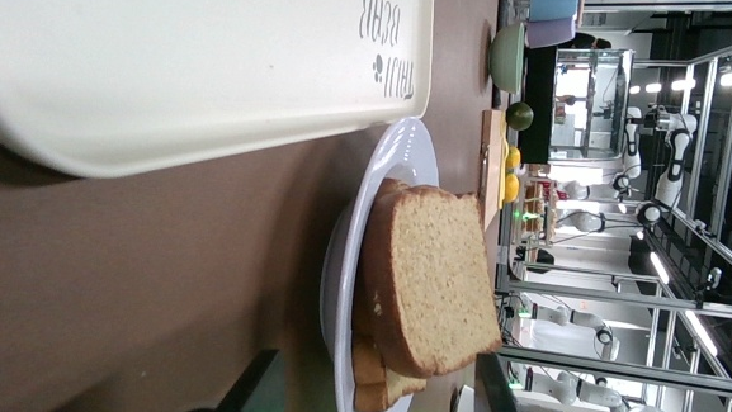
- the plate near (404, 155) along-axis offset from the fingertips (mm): 169
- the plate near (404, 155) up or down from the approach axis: up
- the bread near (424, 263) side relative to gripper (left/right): right
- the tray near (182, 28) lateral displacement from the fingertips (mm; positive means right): -63
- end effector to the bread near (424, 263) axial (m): 0.115
